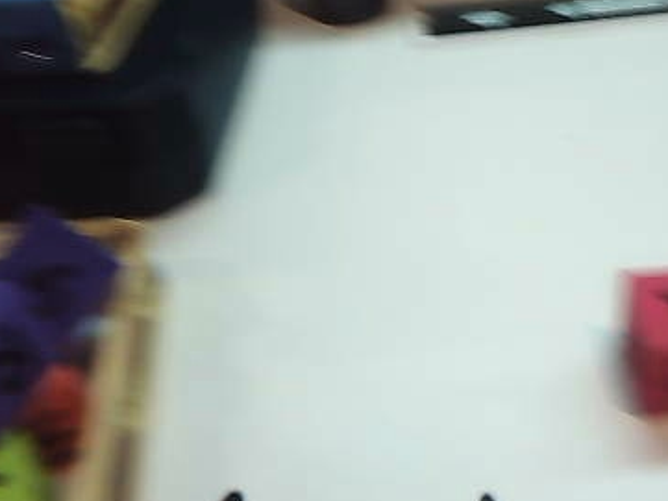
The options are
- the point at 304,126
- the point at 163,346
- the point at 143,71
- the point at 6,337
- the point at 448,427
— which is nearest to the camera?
the point at 6,337

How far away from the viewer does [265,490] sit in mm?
411

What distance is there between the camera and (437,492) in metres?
0.394

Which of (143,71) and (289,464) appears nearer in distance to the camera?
(289,464)

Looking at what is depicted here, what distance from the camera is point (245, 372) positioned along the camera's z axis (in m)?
0.465

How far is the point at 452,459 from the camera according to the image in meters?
0.405

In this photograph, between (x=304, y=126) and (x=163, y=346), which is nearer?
(x=163, y=346)

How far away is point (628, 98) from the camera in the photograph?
0.604m

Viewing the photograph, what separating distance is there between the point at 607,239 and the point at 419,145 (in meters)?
0.160

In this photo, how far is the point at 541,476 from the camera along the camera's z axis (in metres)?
0.391

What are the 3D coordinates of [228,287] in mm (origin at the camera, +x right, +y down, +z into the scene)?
(-62, 22, 516)

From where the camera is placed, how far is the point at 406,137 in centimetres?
60.3

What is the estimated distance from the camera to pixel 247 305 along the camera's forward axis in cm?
50.1

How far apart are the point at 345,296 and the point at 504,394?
115 mm

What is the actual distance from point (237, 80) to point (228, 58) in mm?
24

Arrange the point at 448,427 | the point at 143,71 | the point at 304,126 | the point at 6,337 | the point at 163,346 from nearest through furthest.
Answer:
the point at 6,337, the point at 448,427, the point at 163,346, the point at 143,71, the point at 304,126

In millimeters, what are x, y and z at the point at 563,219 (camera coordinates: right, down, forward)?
(144, -19, 516)

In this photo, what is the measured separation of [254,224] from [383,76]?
0.630 feet

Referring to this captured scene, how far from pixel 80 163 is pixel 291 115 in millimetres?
165

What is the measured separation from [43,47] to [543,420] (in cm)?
36.2

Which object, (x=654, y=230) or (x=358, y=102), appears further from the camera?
(x=358, y=102)

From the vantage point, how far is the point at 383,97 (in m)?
0.647

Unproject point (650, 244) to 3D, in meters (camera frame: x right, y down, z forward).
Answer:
(0.190, -0.003, 0.489)
